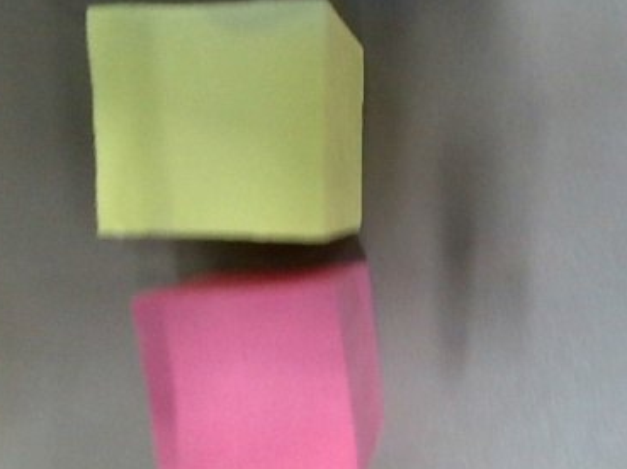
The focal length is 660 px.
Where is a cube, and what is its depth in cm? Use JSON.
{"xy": [226, 104], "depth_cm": 16.8}
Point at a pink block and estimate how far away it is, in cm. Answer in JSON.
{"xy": [260, 367], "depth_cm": 18.4}
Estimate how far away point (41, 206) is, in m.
0.241
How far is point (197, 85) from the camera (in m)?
0.168
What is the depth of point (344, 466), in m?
0.188
